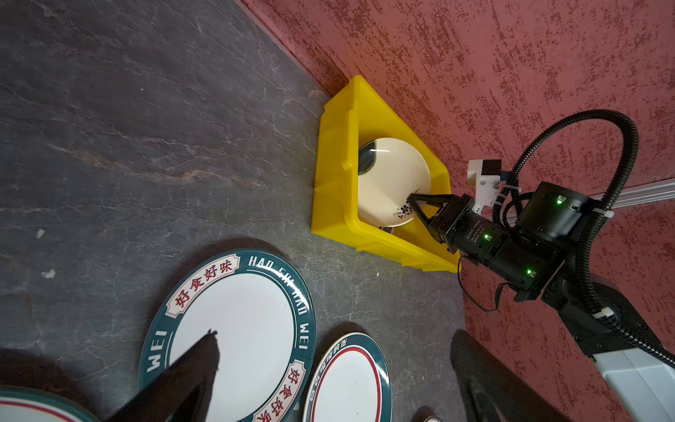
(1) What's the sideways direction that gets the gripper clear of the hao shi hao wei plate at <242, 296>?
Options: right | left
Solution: right
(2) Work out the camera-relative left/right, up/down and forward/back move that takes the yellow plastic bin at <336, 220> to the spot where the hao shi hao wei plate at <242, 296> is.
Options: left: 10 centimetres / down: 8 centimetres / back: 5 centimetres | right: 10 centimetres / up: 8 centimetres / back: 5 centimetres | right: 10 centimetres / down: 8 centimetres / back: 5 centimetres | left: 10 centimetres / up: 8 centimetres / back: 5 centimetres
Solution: left: 10 centimetres / down: 8 centimetres / back: 5 centimetres
